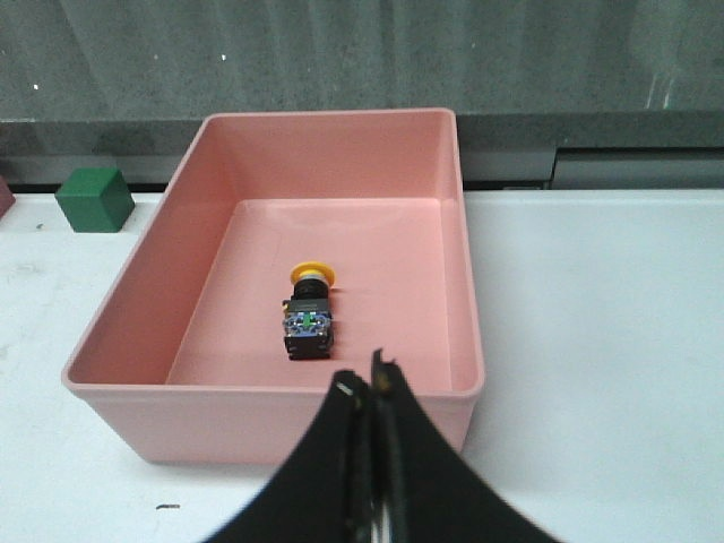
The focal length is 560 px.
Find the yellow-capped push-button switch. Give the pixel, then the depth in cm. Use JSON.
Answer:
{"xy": [310, 312], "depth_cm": 43.5}

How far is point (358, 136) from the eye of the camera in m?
0.540

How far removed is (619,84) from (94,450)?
571mm

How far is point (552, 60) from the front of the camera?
2.012 feet

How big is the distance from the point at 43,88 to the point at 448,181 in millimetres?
471

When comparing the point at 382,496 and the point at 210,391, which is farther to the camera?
the point at 210,391

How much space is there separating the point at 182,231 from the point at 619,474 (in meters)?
0.371

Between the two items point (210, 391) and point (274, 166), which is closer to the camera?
point (210, 391)

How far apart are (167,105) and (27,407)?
319 mm

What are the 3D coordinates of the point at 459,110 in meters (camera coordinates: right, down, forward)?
(0.099, -0.144, 0.544)

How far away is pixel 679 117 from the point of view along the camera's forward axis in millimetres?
524

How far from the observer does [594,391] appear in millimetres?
409

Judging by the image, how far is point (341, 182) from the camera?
57.9cm

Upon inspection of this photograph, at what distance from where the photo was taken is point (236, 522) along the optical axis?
0.067m

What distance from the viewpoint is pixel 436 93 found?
573 millimetres

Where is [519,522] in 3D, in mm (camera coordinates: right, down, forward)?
(18, 30, 63)

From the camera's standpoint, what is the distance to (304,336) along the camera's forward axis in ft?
1.379

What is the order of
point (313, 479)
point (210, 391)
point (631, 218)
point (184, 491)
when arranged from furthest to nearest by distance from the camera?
1. point (631, 218)
2. point (184, 491)
3. point (210, 391)
4. point (313, 479)
